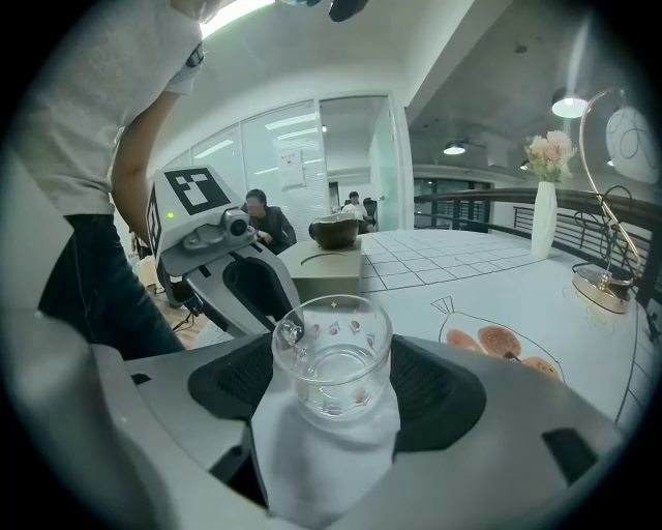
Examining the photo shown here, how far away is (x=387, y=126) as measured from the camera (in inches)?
61.79

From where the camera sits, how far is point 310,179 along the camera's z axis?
1.77 meters

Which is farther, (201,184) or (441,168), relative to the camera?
(441,168)

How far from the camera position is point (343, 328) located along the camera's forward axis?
0.377ft

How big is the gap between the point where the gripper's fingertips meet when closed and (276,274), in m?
0.09

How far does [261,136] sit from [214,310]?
2.37 meters

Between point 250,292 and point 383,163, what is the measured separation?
2.55 m

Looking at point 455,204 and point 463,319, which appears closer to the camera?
point 463,319

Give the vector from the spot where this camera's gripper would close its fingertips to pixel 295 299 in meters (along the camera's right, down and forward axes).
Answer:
(-0.033, -0.010, 0.055)

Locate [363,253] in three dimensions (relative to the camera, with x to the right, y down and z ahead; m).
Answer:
(0.092, -0.019, 0.444)

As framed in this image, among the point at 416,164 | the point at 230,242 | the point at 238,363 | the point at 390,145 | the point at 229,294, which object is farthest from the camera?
the point at 416,164

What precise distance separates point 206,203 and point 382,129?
2.55 m

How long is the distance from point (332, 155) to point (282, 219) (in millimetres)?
2922

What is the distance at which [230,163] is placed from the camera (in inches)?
67.81

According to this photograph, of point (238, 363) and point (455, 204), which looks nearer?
point (238, 363)

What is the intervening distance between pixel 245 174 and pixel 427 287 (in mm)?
2380

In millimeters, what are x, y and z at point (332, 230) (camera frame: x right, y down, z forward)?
(1, -60, 312)

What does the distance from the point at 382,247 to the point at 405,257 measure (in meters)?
0.11

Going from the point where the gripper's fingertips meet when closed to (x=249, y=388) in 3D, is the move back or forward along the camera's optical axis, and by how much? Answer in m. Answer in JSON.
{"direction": "back", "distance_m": 0.048}

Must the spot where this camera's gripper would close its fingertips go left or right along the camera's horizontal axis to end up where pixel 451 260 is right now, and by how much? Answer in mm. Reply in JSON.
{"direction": "right", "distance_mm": 293}

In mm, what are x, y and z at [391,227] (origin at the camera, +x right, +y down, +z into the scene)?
(871, -475, 2149)

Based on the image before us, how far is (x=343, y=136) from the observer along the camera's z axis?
317.9 centimetres

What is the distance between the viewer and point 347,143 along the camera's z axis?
3.28 metres

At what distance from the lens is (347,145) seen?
3.31 metres

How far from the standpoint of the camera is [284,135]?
1.58m

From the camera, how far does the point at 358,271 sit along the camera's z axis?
0.21 meters

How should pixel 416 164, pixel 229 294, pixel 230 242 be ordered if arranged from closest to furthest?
pixel 229 294
pixel 230 242
pixel 416 164
